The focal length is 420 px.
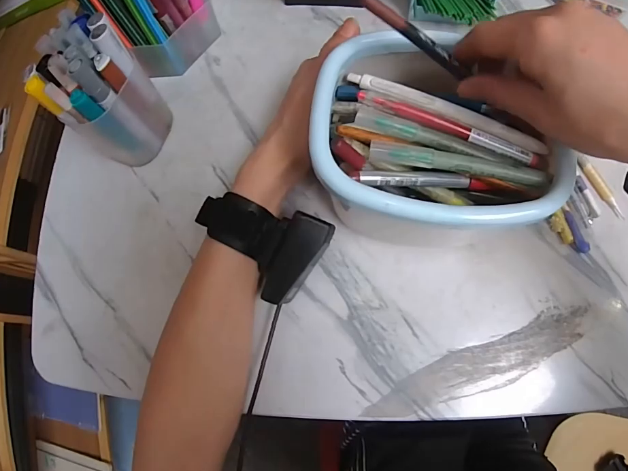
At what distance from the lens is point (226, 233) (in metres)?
0.290

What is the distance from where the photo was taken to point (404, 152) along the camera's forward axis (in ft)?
0.789

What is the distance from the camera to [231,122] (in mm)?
373

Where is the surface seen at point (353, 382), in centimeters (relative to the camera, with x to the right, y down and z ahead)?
(2.9, 11.5, 31.5)

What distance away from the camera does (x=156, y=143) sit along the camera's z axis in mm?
361

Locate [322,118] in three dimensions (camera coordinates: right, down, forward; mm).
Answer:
(3, -67, 236)

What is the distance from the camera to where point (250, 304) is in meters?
0.308

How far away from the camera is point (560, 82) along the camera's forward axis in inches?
6.08

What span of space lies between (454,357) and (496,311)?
53mm

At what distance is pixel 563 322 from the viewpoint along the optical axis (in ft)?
1.009

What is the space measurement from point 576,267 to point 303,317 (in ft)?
0.789

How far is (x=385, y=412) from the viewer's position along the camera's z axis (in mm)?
308

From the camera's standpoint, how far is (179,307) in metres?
0.292

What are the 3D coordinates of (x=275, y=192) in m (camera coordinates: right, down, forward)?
(-0.028, -0.031, 0.305)
